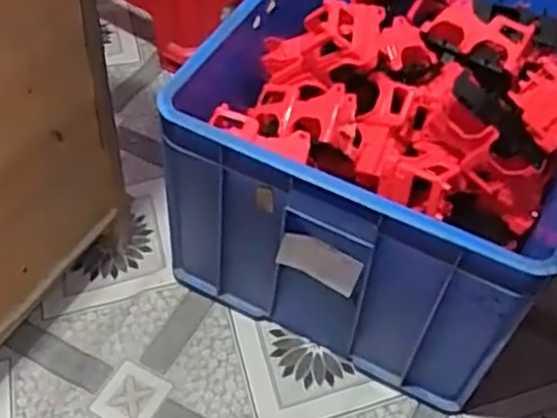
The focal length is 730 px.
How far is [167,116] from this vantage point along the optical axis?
84.1 centimetres

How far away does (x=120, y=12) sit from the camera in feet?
5.664

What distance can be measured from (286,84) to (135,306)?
39.5 cm

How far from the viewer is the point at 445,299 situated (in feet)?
2.764

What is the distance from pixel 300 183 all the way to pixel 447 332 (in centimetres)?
26.7

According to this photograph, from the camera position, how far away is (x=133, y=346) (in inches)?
40.74

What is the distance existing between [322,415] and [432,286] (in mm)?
265

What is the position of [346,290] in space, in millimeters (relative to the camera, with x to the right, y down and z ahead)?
(85, 101, 920)

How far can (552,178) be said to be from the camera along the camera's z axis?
3.258 feet

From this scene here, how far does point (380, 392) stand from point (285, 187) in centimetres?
35.7

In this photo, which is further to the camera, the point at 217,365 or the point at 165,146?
the point at 217,365

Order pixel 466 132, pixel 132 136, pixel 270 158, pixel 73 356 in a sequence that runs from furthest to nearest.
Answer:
pixel 132 136
pixel 73 356
pixel 466 132
pixel 270 158

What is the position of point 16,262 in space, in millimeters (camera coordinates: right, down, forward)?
(-327, 67, 901)

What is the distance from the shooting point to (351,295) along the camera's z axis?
94.4 centimetres

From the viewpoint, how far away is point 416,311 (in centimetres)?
89.2

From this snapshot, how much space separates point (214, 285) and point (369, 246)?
31.0cm

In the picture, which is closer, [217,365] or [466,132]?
[466,132]

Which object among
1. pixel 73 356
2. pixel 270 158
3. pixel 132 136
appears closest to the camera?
pixel 270 158

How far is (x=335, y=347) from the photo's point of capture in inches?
41.08

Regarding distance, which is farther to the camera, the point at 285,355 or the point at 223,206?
the point at 285,355

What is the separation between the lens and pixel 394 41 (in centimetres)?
111.7

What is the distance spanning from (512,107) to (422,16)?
0.286 m

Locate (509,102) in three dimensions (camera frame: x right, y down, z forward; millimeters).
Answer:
(297, -137, 952)
